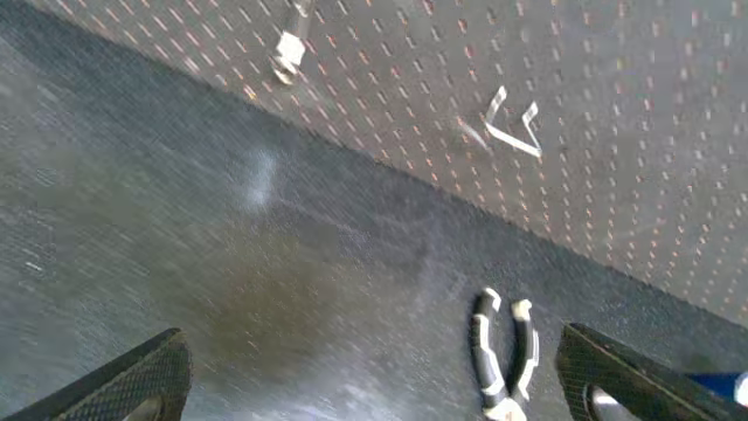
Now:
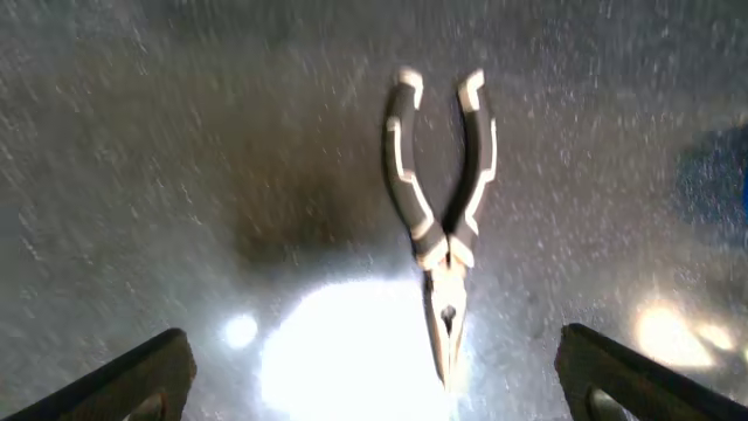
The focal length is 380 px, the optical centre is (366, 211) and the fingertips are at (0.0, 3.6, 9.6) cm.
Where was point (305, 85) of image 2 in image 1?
[431, 282]
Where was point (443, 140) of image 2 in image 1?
[503, 335]
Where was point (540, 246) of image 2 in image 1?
out of view
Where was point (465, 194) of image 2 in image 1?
[518, 372]
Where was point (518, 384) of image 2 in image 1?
out of view
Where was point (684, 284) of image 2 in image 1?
out of view
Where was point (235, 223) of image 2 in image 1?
[376, 357]
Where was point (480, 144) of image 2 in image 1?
[527, 341]
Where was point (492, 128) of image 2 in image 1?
[534, 333]
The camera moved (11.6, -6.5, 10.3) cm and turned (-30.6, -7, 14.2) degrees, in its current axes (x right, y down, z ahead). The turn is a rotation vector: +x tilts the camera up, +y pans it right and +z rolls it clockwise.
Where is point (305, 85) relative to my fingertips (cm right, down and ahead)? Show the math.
Match in image 1: (431, 282)
Lens distortion: small
With the camera's turn undone = (431, 282) rotated by (30.6, 7, -14.2) degrees = (476, 46)
Shift in x = 476 - 305 = 171 px
Pixels from centre = 476 - 366 = 110 px
Depth = (focal length * move right - pixels from centre * move ahead) / shift = (380 * 11.6 - 110 * 10.3) / 171 = (4408 - 1133) / 171 = 3275 / 171 = 19.2 cm
Right of the camera = (x - centre x) * depth / focal length = (305 - 366) * 19.2 / 380 = -3.1 cm
Down from the camera = (y - centre y) * depth / focal length = (85 - 211) * 19.2 / 380 = -6.4 cm
Offset = (right, down, depth) - fingertips = (-3.1, -6.4, 19.2) - (0.0, 3.6, 9.6) = (-3.1, -10.0, 9.6) cm
Would closing now pinch that exact spot? no
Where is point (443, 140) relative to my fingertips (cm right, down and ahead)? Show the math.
Match in image 1: (503, 335)
Lens distortion: small
With the camera's turn undone = (503, 335) rotated by (30.6, 7, -14.2) degrees = (560, 84)
Shift in x = 560 - 443 = 117 px
Pixels from centre = 560 - 366 = 194 px
Depth = (focal length * move right - pixels from centre * move ahead) / shift = (380 * 11.6 - 194 * 10.3) / 117 = (4408 - 1998.2) / 117 = 2409.8 / 117 = 20.6 cm
Right of the camera = (x - centre x) * depth / focal length = (443 - 366) * 20.6 / 380 = 4.2 cm
Down from the camera = (y - centre y) * depth / focal length = (140 - 211) * 20.6 / 380 = -3.8 cm
Offset = (right, down, depth) - fingertips = (4.2, -3.8, 20.6) - (0.0, 3.6, 9.6) = (4.2, -7.4, 11.0) cm
Would closing now pinch that exact spot? no
